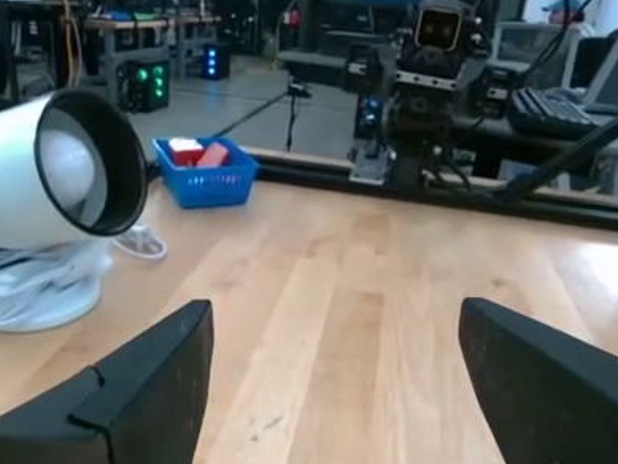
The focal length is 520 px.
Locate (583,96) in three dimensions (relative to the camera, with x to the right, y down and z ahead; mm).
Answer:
(773, -383, 1473)

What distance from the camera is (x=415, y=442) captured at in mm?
334

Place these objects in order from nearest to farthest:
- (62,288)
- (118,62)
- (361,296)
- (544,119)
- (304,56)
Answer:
(62,288)
(361,296)
(544,119)
(304,56)
(118,62)

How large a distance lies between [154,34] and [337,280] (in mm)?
4864

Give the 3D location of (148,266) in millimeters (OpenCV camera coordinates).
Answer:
(-162, 34, 513)

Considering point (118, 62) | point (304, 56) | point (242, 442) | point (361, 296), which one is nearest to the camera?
point (242, 442)

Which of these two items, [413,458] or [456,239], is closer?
[413,458]

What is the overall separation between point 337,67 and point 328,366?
2.960 ft

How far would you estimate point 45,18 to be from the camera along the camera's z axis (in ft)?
13.027

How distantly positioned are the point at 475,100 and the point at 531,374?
51.7cm

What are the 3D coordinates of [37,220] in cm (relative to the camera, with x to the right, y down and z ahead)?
(-18.1, -0.8, 33.4)

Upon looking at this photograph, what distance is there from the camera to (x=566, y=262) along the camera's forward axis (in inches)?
23.83

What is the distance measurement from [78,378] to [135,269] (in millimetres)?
457

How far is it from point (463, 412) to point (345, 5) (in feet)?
3.163

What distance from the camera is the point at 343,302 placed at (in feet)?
1.582

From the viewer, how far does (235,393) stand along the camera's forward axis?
359 mm

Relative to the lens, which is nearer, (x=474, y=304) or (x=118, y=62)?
(x=474, y=304)

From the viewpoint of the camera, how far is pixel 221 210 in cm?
66.3

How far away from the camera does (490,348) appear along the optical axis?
0.094 meters

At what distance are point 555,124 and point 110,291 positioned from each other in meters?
0.826

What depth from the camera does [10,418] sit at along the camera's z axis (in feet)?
0.197

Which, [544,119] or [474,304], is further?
[544,119]

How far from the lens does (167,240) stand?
571 mm
